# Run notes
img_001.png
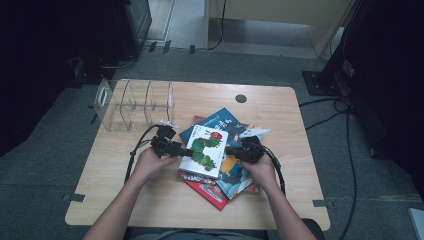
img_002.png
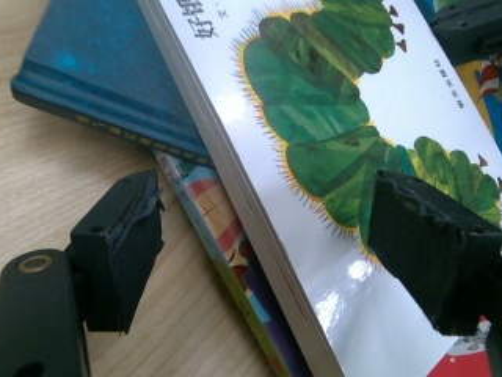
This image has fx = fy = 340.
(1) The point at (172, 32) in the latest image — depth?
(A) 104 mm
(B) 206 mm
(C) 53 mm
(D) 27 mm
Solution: (A) 104 mm
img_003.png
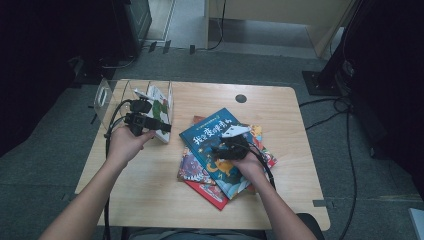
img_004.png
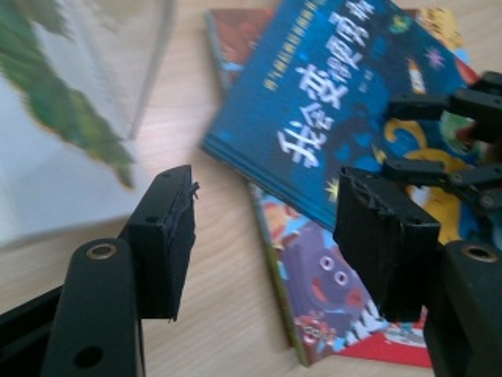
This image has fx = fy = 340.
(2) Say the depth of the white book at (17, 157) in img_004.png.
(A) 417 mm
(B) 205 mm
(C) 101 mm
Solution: (C) 101 mm
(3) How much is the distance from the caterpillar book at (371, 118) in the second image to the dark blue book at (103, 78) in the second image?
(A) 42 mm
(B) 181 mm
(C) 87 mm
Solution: (C) 87 mm
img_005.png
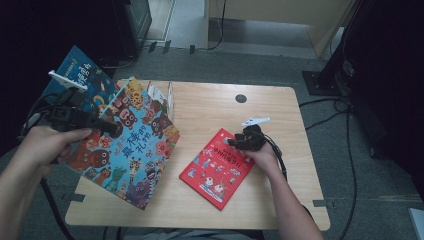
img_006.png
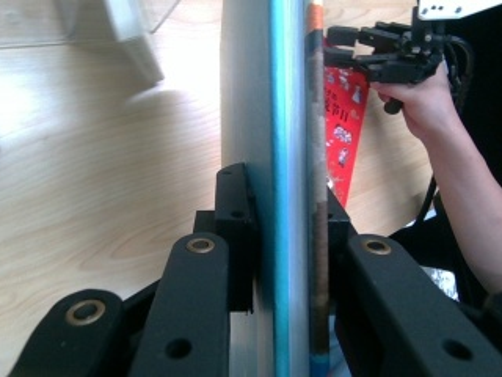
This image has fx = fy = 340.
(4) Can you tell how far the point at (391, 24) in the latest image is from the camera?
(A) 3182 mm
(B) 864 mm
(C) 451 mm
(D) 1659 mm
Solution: (C) 451 mm
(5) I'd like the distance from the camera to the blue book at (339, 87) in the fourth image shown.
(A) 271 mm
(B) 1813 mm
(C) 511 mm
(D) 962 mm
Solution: (A) 271 mm
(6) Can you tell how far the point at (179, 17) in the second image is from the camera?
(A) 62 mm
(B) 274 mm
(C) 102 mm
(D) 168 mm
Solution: (C) 102 mm
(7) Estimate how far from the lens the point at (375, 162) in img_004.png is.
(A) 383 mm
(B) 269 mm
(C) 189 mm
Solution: (B) 269 mm
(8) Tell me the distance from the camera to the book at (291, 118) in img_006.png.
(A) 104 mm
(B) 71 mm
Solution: (B) 71 mm
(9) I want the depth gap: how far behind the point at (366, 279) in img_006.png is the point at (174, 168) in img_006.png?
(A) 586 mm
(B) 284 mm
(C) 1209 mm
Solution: (B) 284 mm
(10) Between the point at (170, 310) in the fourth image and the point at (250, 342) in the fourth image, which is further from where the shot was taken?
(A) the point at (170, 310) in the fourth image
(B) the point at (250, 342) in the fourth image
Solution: (B) the point at (250, 342) in the fourth image
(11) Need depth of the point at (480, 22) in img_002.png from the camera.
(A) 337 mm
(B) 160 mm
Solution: (B) 160 mm
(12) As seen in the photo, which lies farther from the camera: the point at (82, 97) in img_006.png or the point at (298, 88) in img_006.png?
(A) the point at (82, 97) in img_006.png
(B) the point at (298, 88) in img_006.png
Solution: (A) the point at (82, 97) in img_006.png
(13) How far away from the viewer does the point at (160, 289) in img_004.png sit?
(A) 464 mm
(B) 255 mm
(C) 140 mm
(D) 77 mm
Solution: (D) 77 mm
